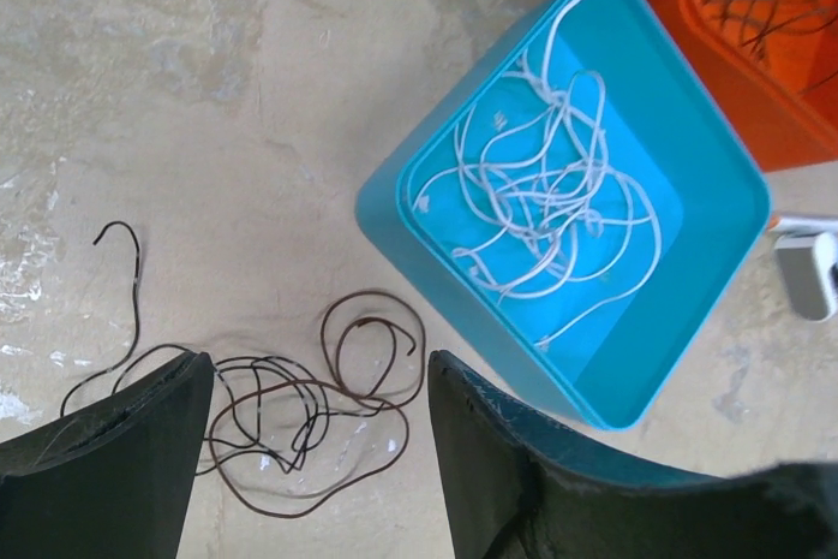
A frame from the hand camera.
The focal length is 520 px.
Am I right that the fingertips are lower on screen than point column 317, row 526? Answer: no
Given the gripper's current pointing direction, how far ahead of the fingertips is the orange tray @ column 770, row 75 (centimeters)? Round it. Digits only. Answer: 21
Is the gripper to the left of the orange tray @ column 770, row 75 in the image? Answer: yes
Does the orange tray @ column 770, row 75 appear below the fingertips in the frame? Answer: no
